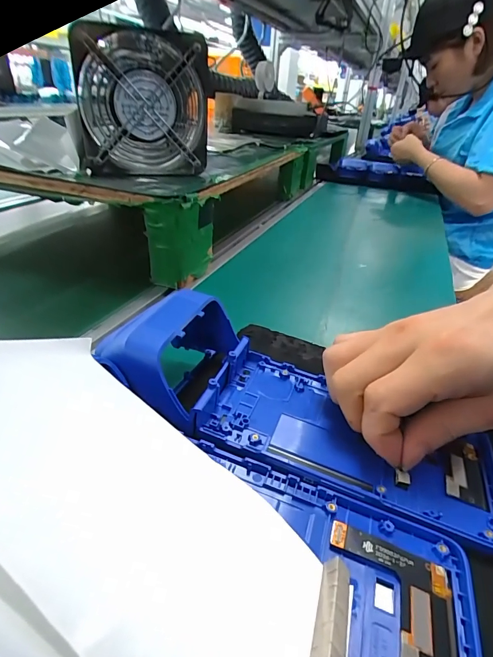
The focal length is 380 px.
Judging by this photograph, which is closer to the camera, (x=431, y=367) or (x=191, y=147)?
(x=431, y=367)

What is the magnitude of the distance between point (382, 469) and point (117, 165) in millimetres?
446

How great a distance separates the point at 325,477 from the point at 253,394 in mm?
69

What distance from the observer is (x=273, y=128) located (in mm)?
1208

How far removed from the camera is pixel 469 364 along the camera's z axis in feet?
0.582

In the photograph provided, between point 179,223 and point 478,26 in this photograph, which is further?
point 478,26

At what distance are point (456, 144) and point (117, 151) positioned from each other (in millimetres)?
922

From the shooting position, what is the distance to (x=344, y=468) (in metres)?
0.203

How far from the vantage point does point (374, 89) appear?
5.451 ft

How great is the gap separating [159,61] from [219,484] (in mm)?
467

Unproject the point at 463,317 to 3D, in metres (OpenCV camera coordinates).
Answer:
(0.117, -0.006, 0.203)

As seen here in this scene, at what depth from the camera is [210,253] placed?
1.627 feet

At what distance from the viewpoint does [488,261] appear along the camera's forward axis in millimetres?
1111

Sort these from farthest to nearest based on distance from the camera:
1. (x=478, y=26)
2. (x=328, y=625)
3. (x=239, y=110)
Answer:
(x=239, y=110) → (x=478, y=26) → (x=328, y=625)

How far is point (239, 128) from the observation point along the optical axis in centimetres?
116.7

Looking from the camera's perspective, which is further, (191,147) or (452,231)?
(452,231)

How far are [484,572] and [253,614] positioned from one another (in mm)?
142

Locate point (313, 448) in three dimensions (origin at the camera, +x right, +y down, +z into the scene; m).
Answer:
(0.038, 0.068, 0.213)

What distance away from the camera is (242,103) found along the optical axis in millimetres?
1091

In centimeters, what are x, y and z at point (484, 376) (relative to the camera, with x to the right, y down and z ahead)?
(11.4, 2.3, 18.0)

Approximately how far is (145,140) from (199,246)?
5.80 inches

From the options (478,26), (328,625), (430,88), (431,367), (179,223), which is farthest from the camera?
(430,88)

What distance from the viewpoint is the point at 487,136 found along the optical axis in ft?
2.890
